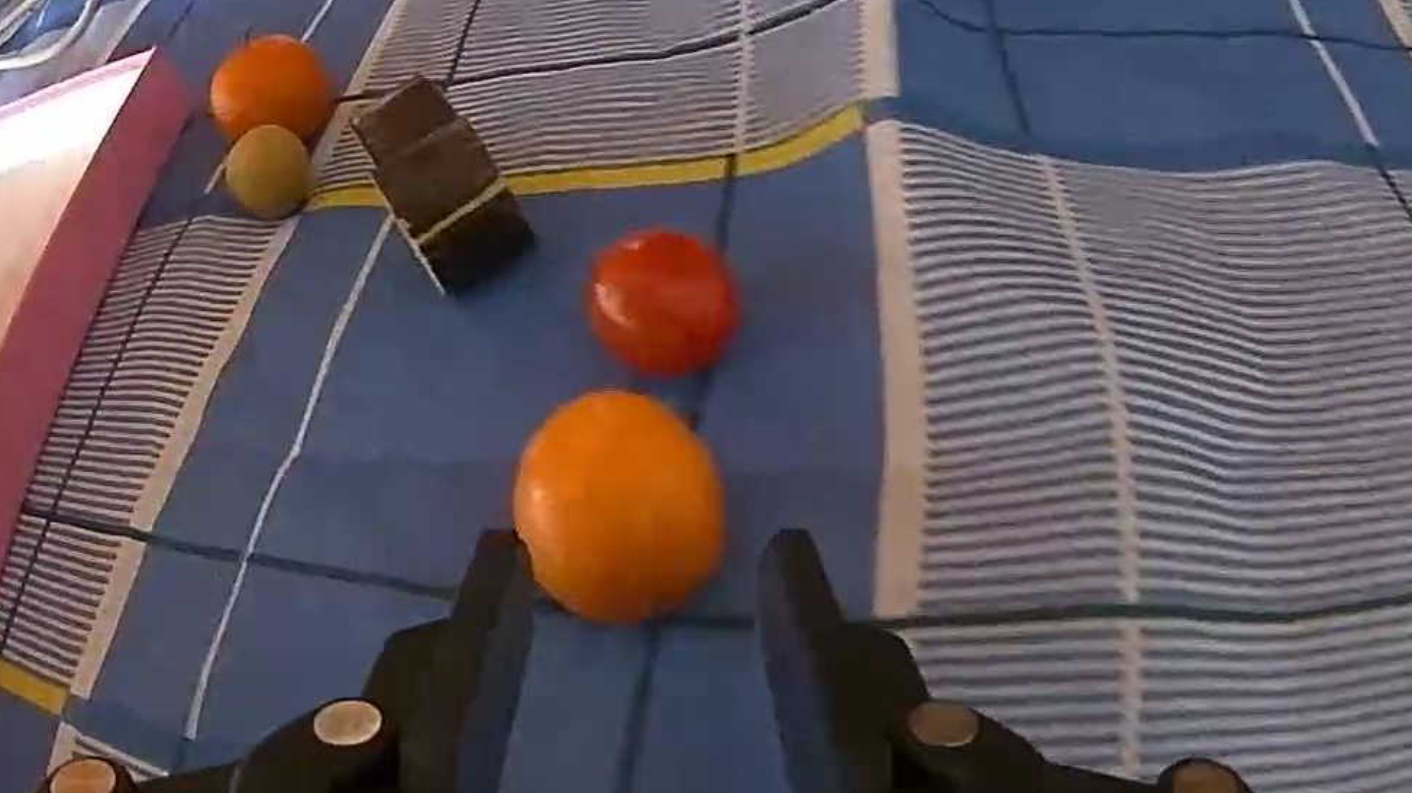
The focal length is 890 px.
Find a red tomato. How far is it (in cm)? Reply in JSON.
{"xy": [664, 303], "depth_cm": 16.6}
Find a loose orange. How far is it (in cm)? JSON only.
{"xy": [620, 505], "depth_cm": 13.4}
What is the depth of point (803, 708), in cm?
8.7
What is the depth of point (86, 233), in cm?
24.0
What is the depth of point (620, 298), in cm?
16.9
